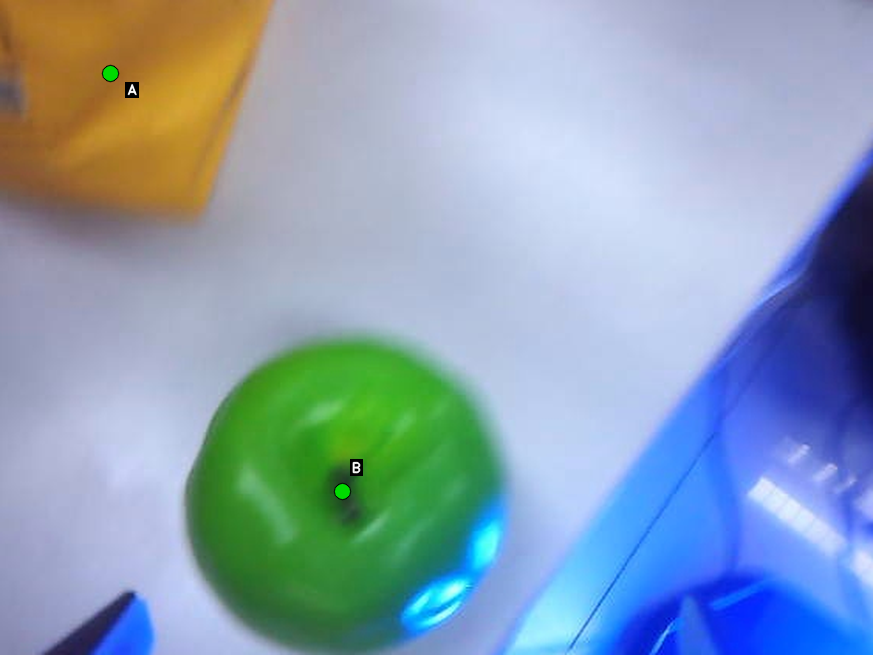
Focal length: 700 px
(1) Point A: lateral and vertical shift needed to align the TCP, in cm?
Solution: 9.7 centimetres to the left, 4.4 centimetres up
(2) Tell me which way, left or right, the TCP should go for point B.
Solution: left
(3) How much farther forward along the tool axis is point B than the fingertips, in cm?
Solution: 5.2 centimetres
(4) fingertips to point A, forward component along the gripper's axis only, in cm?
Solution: 14.5 centimetres
